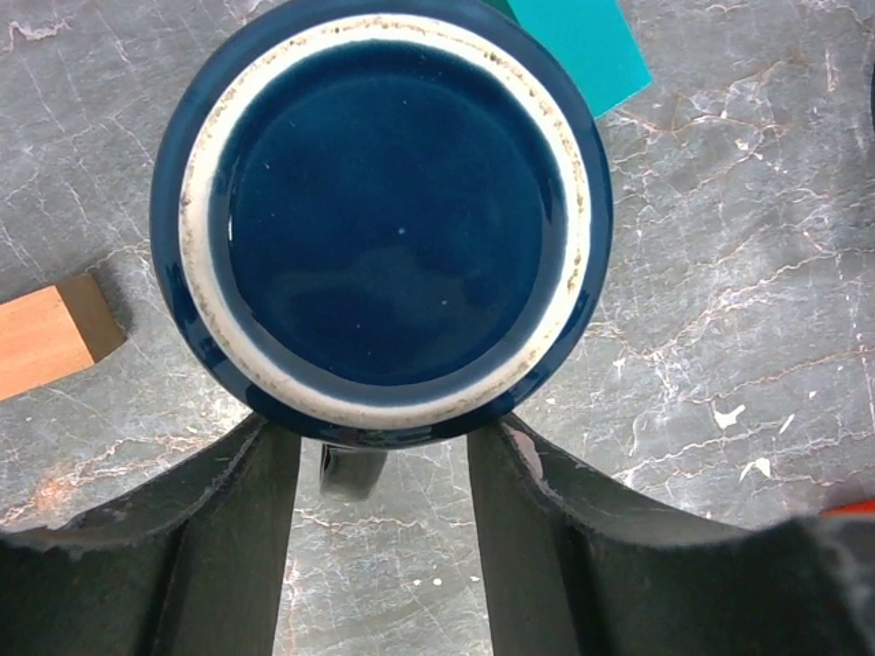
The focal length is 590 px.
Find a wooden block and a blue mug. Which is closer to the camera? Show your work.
Wooden block: pixel (3, 351), depth ≈ 15.9 cm
Blue mug: pixel (382, 201), depth ≈ 10.1 cm
Depths: 10.1 < 15.9
Closer to the camera: blue mug
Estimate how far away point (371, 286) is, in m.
0.103
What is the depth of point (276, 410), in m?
0.104
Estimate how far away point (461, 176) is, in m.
0.101
